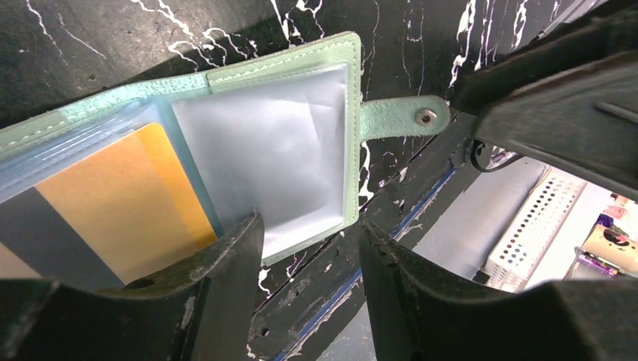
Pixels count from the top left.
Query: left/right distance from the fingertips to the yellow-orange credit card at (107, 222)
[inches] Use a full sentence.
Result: The lateral move that lines the hand up with the yellow-orange credit card at (107, 222) is 2.6 inches left.
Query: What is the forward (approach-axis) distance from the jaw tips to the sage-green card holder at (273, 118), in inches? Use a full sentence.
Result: The gripper's remaining advance to be level with the sage-green card holder at (273, 118) is 0.9 inches.
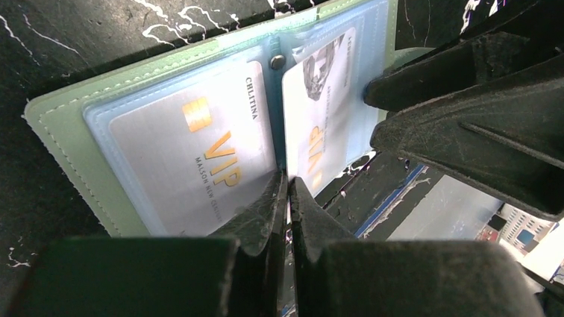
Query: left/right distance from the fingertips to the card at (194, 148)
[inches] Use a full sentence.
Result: The lateral move that lines the hand up with the card at (194, 148) is 1.3 inches left.
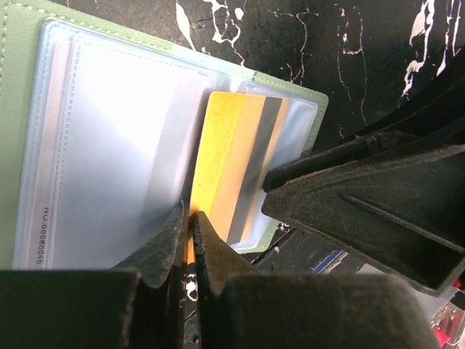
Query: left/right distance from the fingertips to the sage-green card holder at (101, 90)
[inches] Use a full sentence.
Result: The lateral move that lines the hand up with the sage-green card holder at (101, 90) is 1.3 inches left.
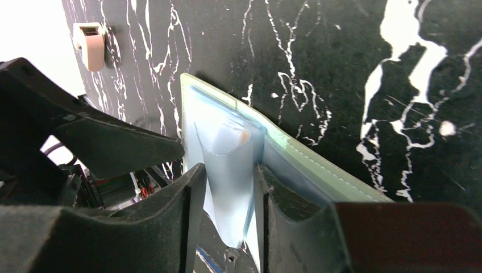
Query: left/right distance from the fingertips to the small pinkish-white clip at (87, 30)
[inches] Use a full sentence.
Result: The lateral move that lines the hand up with the small pinkish-white clip at (87, 30) is 7.1 inches left.
